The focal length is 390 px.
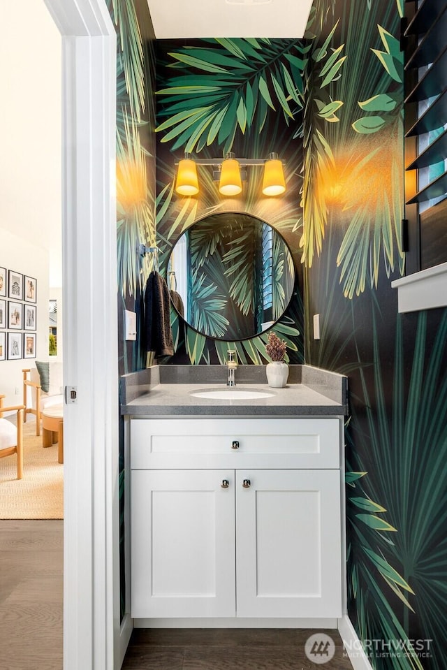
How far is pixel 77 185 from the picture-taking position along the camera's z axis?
4.01ft

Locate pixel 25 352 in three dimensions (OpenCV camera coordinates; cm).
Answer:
(-291, 26, 570)

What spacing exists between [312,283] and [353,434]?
830 mm

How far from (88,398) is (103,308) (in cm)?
29

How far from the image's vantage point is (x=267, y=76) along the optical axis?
2119 millimetres

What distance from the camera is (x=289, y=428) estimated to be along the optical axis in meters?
1.41

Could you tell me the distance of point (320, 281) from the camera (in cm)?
177

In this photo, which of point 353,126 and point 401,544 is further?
point 353,126

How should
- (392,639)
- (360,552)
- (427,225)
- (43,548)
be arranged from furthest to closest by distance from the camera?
(43,548)
(360,552)
(392,639)
(427,225)

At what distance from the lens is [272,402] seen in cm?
148

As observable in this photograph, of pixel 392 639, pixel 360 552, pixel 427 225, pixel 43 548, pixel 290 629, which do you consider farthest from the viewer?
pixel 43 548

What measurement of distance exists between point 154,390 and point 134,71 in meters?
1.38

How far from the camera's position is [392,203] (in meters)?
1.04

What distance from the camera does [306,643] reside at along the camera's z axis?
4.65 feet

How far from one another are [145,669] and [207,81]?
8.61 feet

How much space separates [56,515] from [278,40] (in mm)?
3097

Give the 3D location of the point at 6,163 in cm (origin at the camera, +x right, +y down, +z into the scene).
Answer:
(-185, -147, 332)

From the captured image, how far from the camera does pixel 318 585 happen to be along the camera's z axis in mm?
1382

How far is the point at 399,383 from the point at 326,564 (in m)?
0.80

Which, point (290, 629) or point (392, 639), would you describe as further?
point (290, 629)

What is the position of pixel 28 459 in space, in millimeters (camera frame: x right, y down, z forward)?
(-1825, 1162, 3631)

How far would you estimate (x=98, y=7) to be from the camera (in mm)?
1159
